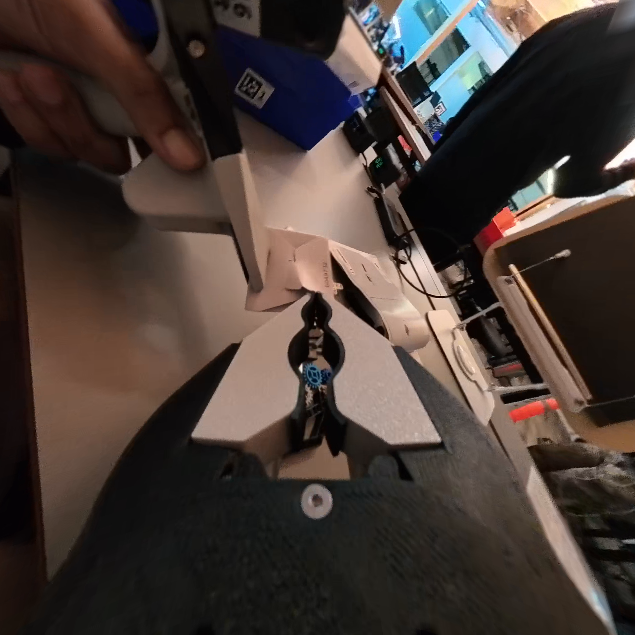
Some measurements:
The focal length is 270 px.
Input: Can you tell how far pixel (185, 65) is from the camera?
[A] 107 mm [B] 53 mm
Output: A
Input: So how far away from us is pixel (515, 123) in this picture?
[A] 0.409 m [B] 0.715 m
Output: B
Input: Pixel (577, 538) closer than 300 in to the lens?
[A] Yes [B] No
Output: A
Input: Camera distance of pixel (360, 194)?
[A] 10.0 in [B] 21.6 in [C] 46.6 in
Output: B
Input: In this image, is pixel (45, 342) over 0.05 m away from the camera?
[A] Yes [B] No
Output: A
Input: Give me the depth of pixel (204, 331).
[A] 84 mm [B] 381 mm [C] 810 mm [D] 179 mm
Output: D
